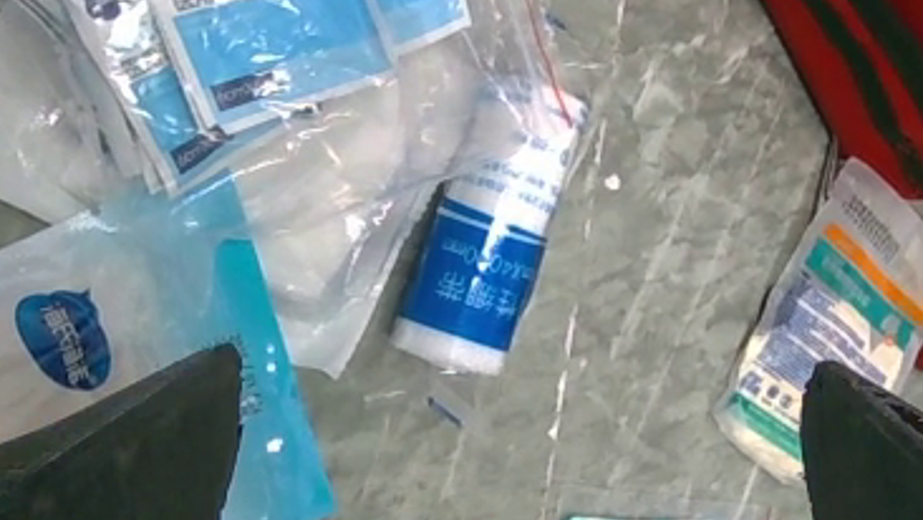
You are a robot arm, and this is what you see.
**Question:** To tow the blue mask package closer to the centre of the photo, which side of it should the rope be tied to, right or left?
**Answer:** right

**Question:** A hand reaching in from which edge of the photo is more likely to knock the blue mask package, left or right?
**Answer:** left

